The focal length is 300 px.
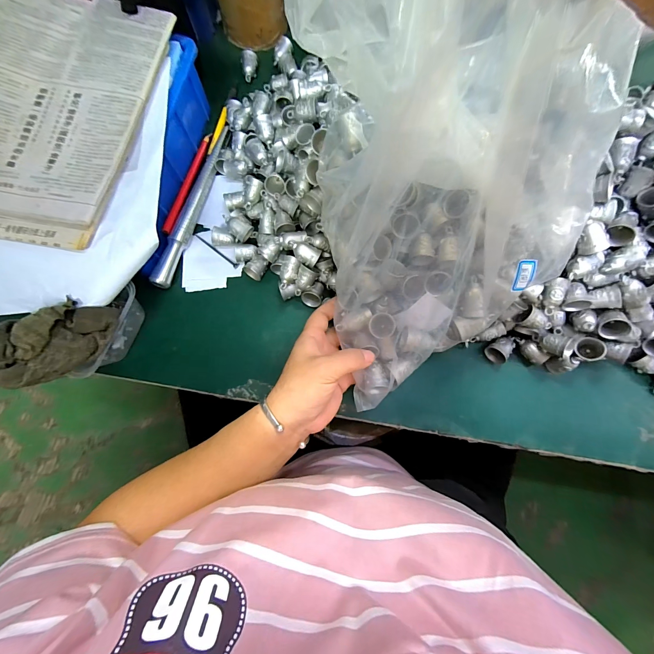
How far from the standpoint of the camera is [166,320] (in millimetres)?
368

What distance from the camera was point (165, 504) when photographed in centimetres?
23.6

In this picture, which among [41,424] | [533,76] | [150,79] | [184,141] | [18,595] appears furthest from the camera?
[41,424]

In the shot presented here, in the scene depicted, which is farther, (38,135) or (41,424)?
(41,424)

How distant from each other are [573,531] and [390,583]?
3.615 ft

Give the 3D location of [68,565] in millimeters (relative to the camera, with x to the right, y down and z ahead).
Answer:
(-165, 152, 191)

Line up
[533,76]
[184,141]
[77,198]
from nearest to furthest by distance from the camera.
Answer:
1. [533,76]
2. [77,198]
3. [184,141]

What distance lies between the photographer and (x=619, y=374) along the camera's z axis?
0.347m

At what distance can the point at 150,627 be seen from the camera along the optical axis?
0.459 feet

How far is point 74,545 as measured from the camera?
0.673 feet

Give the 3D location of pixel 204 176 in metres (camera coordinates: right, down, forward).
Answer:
(-0.162, -0.199, 0.396)

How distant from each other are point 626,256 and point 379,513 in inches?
12.94

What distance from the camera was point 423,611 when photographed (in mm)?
173

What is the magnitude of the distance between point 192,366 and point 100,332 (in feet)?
0.319

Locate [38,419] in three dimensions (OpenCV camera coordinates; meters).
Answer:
(-1.021, 0.326, 1.061)

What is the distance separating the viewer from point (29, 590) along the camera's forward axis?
171mm

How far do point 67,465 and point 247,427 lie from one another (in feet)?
3.994

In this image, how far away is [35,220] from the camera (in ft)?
0.923

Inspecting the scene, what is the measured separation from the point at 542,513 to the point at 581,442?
0.821 m

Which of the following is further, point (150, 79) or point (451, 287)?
point (150, 79)

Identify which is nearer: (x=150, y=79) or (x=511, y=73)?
(x=511, y=73)

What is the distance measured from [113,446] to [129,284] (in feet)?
3.345

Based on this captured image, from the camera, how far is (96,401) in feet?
3.393
